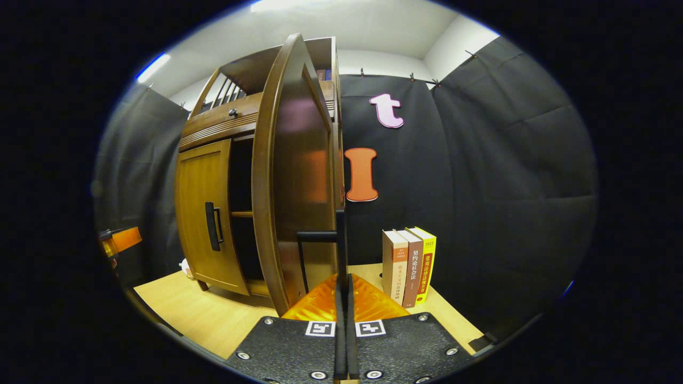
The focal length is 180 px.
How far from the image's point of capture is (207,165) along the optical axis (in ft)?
1.297

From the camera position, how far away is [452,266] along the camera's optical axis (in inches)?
33.85

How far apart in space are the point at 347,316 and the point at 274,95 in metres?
0.183

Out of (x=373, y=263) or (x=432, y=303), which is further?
(x=373, y=263)

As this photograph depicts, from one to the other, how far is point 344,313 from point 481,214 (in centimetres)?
98.3

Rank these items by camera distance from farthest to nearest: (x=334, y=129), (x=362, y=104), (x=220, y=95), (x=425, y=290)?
(x=362, y=104) > (x=220, y=95) > (x=425, y=290) > (x=334, y=129)

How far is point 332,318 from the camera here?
0.072 metres

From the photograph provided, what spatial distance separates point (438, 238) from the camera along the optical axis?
2.983 feet

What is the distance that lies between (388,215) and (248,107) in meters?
0.886

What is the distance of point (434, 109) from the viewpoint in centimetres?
92.7

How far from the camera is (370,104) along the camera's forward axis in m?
0.952

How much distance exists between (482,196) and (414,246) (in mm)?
648

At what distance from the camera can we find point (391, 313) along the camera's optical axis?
0.234ft

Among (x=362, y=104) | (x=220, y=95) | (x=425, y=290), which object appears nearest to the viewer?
(x=425, y=290)

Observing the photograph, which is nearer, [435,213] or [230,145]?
[230,145]

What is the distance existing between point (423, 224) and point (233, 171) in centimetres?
99.0

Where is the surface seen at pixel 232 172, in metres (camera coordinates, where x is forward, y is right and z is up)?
(0.433, -0.329, 0.080)

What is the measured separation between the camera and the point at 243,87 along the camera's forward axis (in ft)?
2.407

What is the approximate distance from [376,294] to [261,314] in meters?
0.569

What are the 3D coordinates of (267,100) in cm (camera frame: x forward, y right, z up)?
(10.9, -6.1, 8.8)

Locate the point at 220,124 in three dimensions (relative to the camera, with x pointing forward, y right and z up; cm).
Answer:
(39.6, -38.9, 26.1)

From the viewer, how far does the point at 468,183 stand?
792 mm

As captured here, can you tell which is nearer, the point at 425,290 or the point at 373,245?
the point at 425,290
